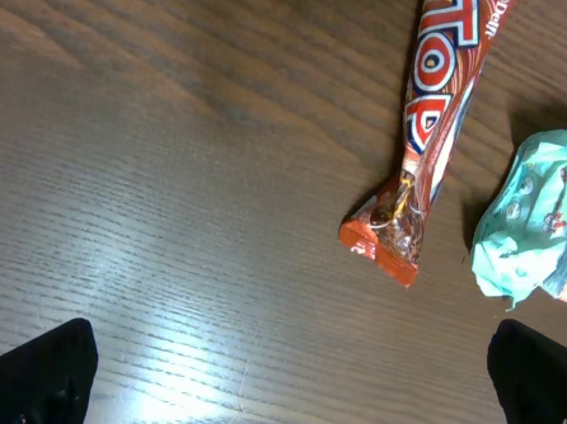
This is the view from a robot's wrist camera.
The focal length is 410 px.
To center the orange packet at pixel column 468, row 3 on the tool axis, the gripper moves 9cm right and 7cm up.
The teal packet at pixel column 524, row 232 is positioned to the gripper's right.
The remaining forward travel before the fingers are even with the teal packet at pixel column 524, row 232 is 14cm.
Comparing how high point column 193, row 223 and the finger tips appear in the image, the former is higher.
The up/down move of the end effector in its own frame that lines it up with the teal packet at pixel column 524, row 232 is 5cm down.
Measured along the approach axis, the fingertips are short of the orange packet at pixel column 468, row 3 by 17cm.
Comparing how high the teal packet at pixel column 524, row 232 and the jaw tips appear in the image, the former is higher.
